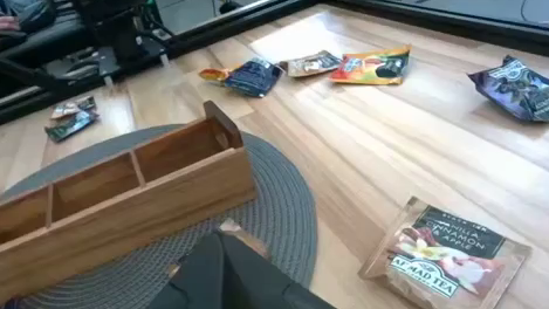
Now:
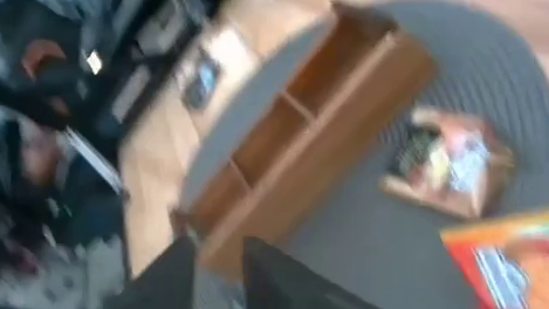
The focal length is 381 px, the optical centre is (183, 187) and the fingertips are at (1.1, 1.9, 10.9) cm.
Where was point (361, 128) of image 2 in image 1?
[178, 211]
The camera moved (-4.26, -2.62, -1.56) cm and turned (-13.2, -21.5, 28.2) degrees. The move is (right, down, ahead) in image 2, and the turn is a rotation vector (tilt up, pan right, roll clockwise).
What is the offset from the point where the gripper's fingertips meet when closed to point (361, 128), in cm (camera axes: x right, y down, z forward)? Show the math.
Same point in image 1: (178, 211)
Lens distortion: small
With the camera's turn undone = (178, 211) rotated by (13.2, 21.5, -28.2) degrees = (313, 86)
Parallax in x = 313 − 361 = -48 px
Pixels from centre = 313 − 183 = 130 px
Depth = (focal length × move right − pixels from centre × move ahead) / parallax = (381 × (-4.26) − 130 × (-1.56)) / (-48) = (-1623.06 − (-202.8)) / (-48) = -1420.26 / (-48) = 29.6 cm
Right of the camera = (x − centre x) × depth / focal length = (361 − 183) × 29.6 / 381 = 13.8 cm
Down from the camera = (y − centre y) × depth / focal length = (128 − 187) × 29.6 / 381 = -4.6 cm
From the fingertips = (right, down, depth) − fingertips = (13.8, -4.6, 29.6) − (1.1, 1.9, 10.9) = (12.7, -6.5, 18.7) cm
Would the fingertips close on that exact spot? no
